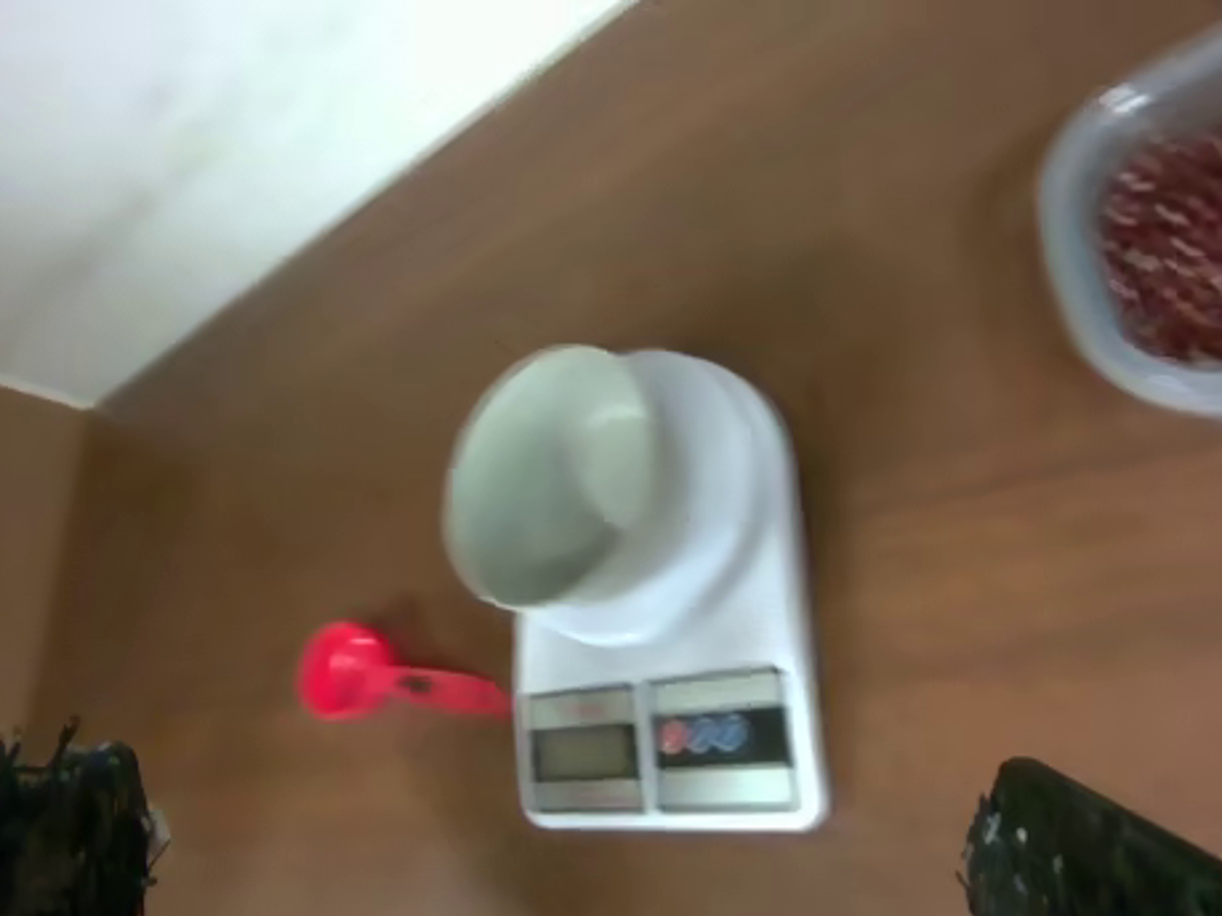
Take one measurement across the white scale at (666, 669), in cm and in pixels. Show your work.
True span ≈ 21.2 cm
Edges: (670, 355), (670, 829)
Span in the image = 829 - 355 = 474 px
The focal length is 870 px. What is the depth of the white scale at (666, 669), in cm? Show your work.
Depth = focal length * true span / span in the image = 870 * 21.2 / 474 = 38.9 cm
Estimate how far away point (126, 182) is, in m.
0.727
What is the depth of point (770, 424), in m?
0.387
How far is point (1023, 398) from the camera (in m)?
0.339
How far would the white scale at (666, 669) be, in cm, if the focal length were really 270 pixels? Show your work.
Depth = focal length * true span / span in the image = 270 * 21.2 / 474 = 12.1 cm
